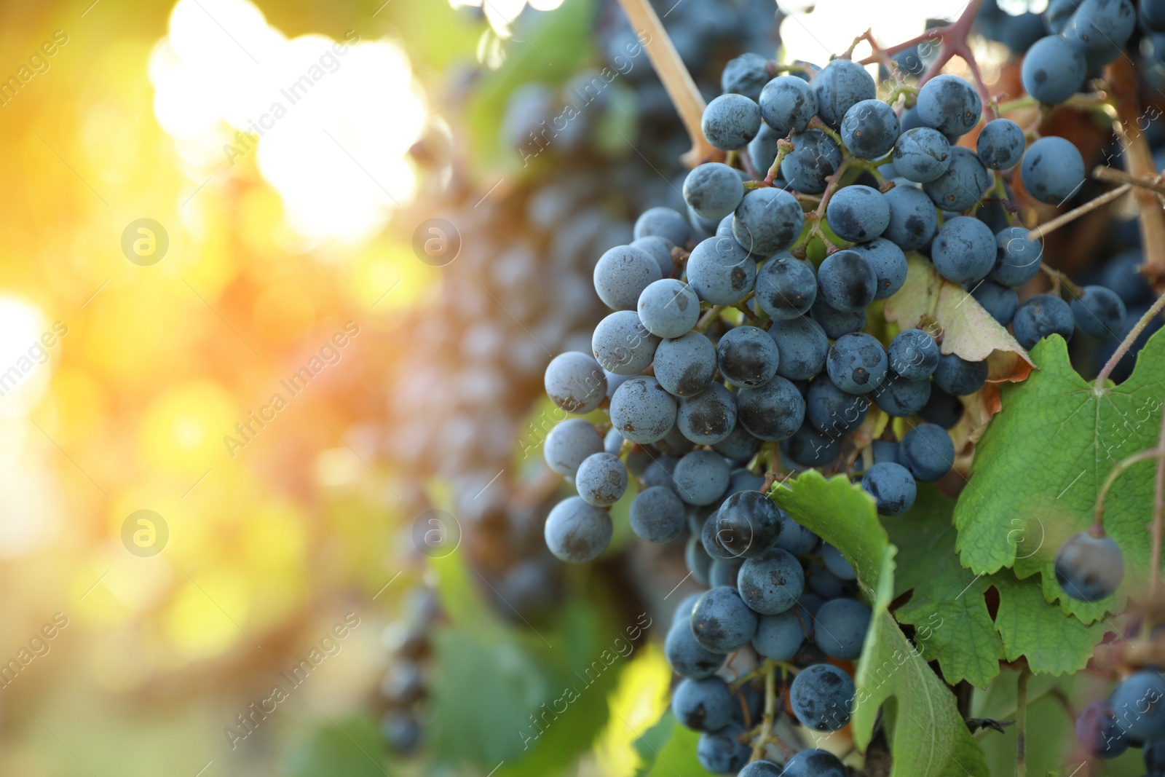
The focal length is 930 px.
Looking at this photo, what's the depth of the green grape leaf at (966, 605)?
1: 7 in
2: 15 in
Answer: 1
